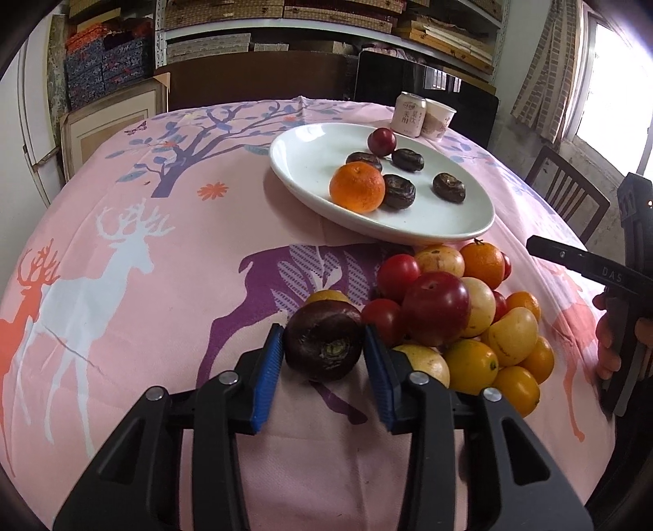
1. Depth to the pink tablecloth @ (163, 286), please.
6.0 inches
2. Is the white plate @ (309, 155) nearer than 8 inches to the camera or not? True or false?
false
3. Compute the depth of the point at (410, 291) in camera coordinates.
4.9 inches
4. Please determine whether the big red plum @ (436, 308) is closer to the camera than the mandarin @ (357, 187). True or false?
true
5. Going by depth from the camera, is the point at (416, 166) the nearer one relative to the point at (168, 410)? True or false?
false
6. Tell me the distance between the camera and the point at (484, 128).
45.3 inches
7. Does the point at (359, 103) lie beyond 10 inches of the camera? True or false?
true
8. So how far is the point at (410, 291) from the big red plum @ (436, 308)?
0.7 inches
